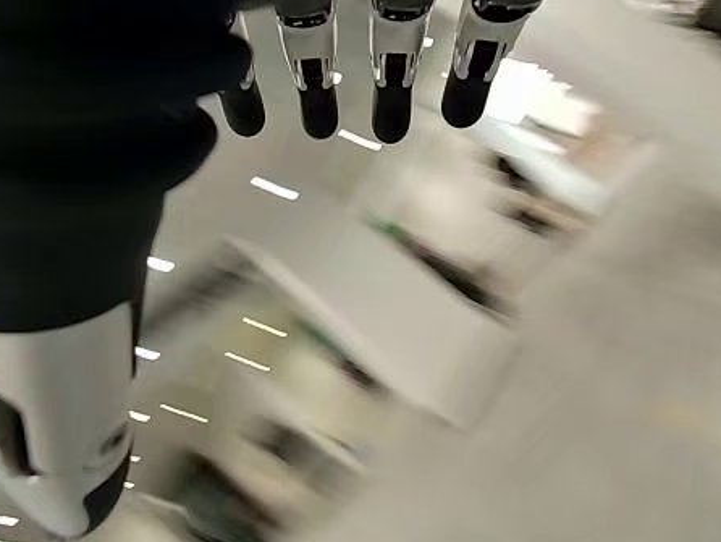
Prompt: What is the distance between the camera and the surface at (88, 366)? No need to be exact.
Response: 8 cm

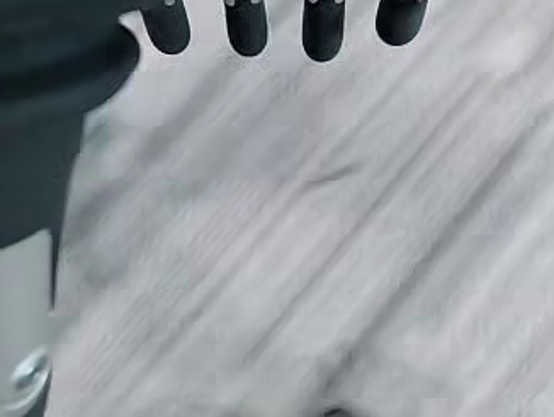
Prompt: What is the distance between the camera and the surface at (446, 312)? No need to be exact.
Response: 50 cm

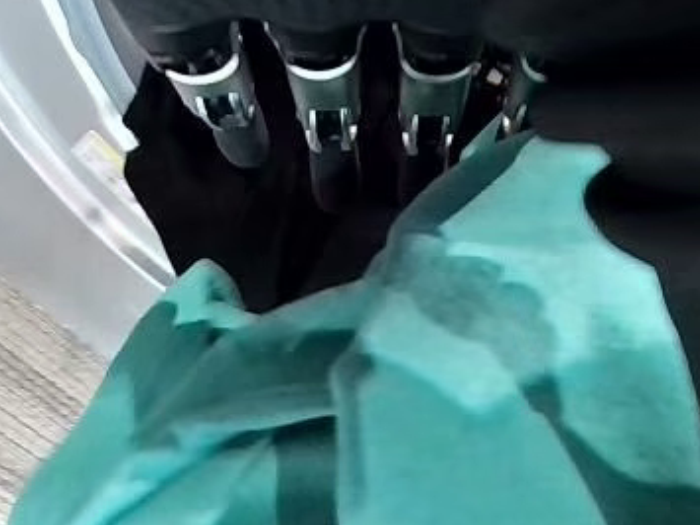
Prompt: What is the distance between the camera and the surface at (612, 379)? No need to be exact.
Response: 9 cm

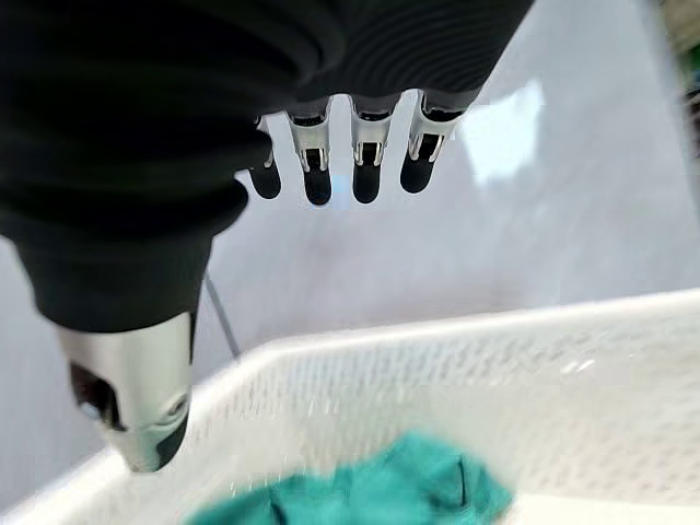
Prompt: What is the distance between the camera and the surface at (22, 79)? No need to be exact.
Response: 4 cm

